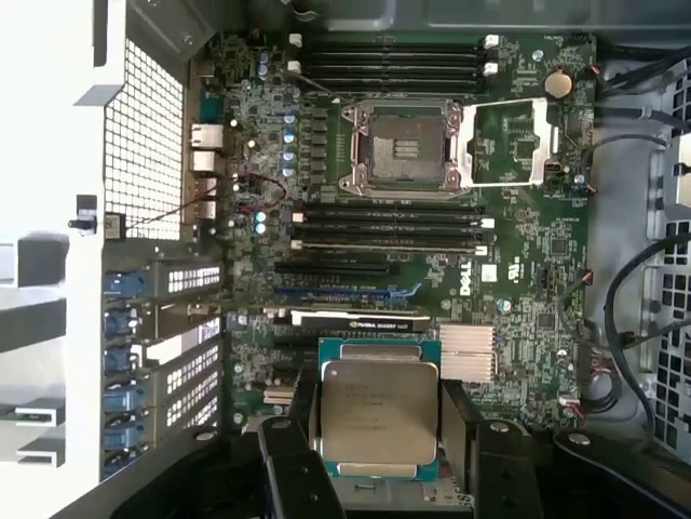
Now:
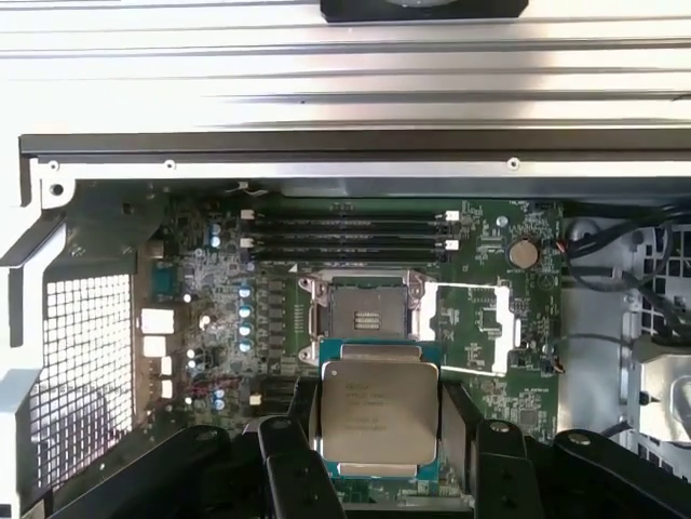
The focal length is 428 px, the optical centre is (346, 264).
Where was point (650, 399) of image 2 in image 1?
[688, 170]
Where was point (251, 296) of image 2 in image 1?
[294, 125]
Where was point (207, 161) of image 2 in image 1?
out of view
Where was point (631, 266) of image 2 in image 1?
[660, 106]
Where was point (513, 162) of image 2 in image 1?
out of view
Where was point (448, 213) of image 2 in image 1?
[488, 38]
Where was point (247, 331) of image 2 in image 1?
[291, 156]
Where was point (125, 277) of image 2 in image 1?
[179, 86]
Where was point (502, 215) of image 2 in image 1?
[538, 49]
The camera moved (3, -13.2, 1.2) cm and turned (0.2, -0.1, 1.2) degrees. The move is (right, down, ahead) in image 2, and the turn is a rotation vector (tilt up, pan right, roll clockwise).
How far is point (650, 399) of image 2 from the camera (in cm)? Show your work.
In image 1: (688, 170)
Lens distortion: small
Without the rotation = (688, 170) rotated by (-0.2, 0.1, -1.2) degrees = (687, 164)
Shift in y = 164 − 399 = -235 px
Pixels from centre = 164 − 264 = -100 px
Depth = (focal length × move down − pixels from centre × move ahead) ÷ shift = (428 × (-13.2) − (-100) × 1.2) ÷ (-235) = (-5649.6 − (-120)) ÷ (-235) = -5529.6 ÷ (-235) = 23.5 cm
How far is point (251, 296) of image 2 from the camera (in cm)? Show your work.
In image 1: (294, 125)
Lens distortion: small
Without the rotation = (294, 125) rotated by (-0.2, 0.1, -1.2) degrees = (292, 128)
Shift in y = 128 − 296 = -168 px
Pixels from centre = 128 − 264 = -136 px
Depth = (focal length × move down − pixels from centre × move ahead) ÷ shift = (428 × (-13.2) − (-136) × 1.2) ÷ (-168) = (-5649.6 − (-163.2)) ÷ (-168) = -5486.4 ÷ (-168) = 32.7 cm
